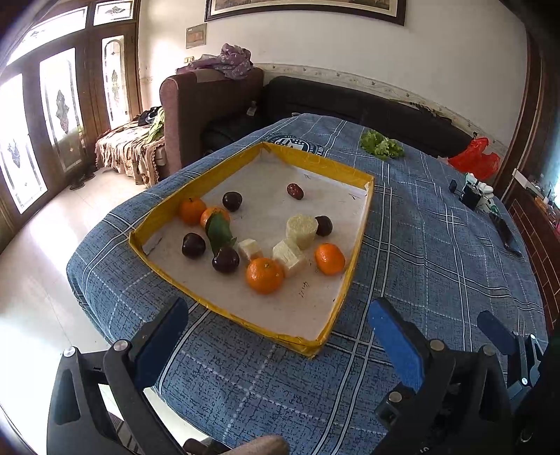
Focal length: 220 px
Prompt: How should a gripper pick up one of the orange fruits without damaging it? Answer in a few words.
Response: Grip gently around its middle.

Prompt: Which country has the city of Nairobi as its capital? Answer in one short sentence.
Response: Nairobi is the capital of Kenya.

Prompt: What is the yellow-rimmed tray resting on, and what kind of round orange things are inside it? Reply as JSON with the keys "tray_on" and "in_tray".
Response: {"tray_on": "table with a blue-grey cloth", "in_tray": "orange citrus fruits"}

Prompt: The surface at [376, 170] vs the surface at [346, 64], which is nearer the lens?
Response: the surface at [376, 170]

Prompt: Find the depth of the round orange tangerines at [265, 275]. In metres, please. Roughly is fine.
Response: roughly 0.20 m

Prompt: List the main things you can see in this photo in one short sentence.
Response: I can see a shallow tray of orange, dark and pale produce on a cloth-covered table, with a dark sofa, glass doors and a framed picture behind it.

